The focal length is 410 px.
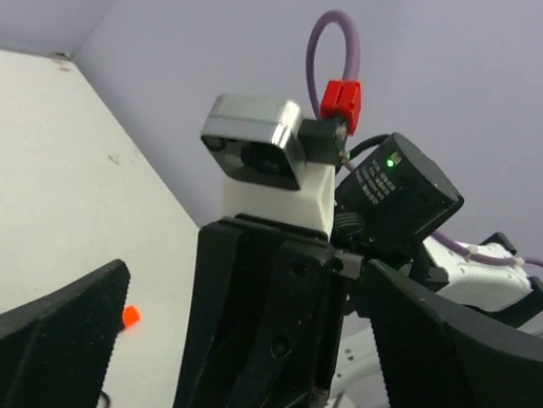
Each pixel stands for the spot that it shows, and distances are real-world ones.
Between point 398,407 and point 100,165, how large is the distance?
73.0 cm

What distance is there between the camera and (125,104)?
91.5 cm

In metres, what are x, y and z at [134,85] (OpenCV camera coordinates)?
(-0.300, -0.259, 0.899)

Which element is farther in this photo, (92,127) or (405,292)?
(92,127)

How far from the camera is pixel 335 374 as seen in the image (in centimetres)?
52.6

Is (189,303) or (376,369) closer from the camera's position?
(376,369)

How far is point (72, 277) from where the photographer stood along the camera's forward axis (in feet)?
1.790

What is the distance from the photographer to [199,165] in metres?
0.887

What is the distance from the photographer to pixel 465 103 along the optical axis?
0.705 metres

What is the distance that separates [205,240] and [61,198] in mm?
518

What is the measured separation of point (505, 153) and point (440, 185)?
21.89 inches

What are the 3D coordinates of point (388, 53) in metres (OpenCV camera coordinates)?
(0.204, -0.264, 0.731)

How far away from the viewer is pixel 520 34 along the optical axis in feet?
2.171

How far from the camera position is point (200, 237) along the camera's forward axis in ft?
0.631

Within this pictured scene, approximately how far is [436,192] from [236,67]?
2.197 ft

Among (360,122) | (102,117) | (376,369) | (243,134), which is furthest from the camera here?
(102,117)

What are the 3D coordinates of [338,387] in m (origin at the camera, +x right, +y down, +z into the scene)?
(0.088, 0.240, 0.527)

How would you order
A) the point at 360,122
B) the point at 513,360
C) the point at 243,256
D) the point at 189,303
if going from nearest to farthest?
1. the point at 513,360
2. the point at 243,256
3. the point at 189,303
4. the point at 360,122

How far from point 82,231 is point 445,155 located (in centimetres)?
61.7

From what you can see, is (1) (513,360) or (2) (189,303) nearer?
(1) (513,360)

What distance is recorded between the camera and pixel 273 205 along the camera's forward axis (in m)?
0.198

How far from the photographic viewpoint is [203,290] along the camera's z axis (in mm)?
188

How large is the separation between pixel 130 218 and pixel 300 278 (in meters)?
0.604
